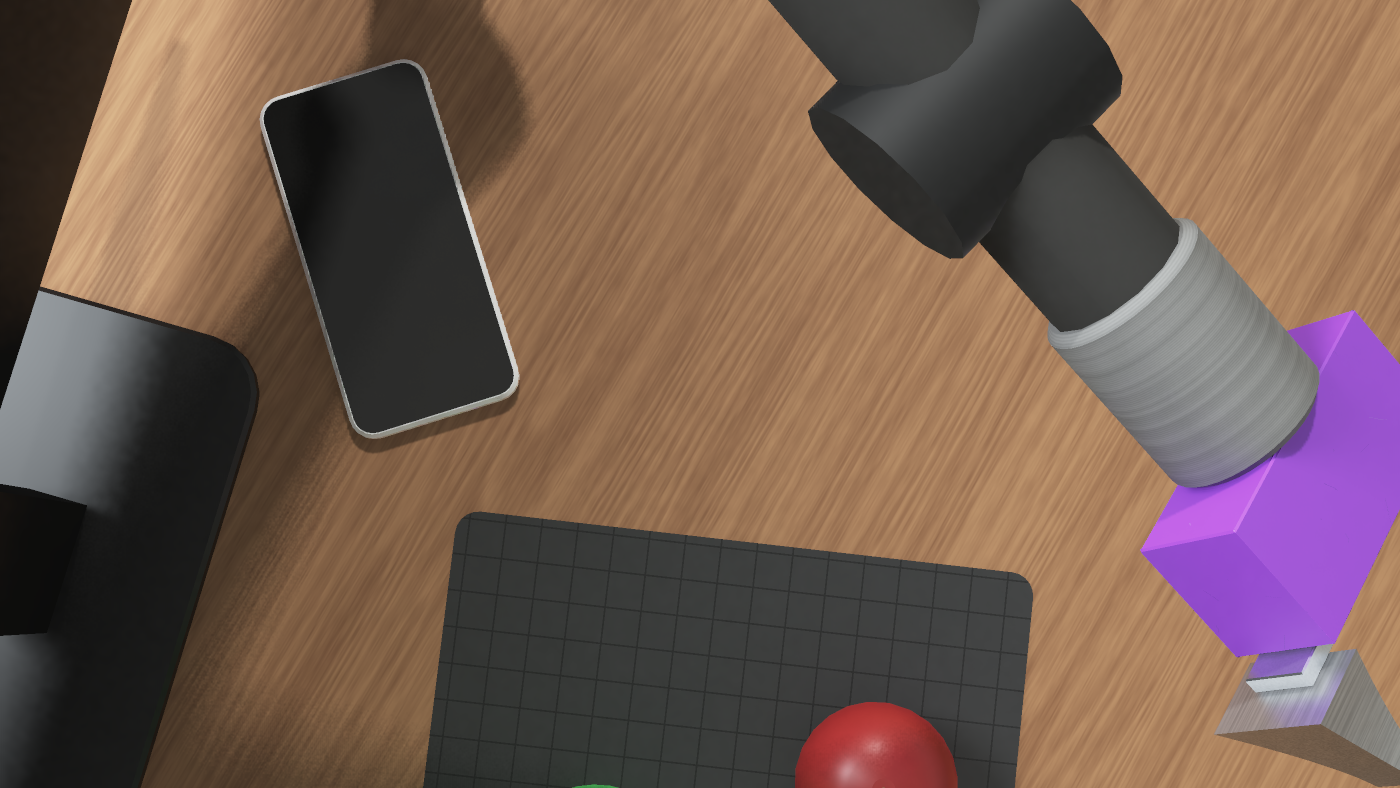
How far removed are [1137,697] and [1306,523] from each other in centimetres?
27.8

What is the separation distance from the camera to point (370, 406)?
2.836ft

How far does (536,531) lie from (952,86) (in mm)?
364

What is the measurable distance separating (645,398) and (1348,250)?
310 mm

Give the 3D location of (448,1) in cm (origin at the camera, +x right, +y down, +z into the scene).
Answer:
(-10.9, -17.0, 89.0)

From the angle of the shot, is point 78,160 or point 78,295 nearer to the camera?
point 78,160

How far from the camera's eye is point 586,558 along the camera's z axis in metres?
0.867

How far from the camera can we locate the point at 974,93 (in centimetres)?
56.2

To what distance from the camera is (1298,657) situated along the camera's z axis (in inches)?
23.94

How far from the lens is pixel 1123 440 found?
0.877m

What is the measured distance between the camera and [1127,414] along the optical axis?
1.999ft

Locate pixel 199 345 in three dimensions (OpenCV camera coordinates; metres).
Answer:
(-0.210, -0.020, 0.864)

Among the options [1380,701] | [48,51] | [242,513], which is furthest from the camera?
[242,513]

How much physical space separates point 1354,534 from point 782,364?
12.33 inches

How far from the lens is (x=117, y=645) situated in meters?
0.851

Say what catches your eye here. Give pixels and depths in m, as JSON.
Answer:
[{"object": "phone", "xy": [389, 249], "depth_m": 0.871}]

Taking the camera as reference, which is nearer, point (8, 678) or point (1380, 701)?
point (1380, 701)

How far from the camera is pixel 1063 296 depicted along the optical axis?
59.3cm
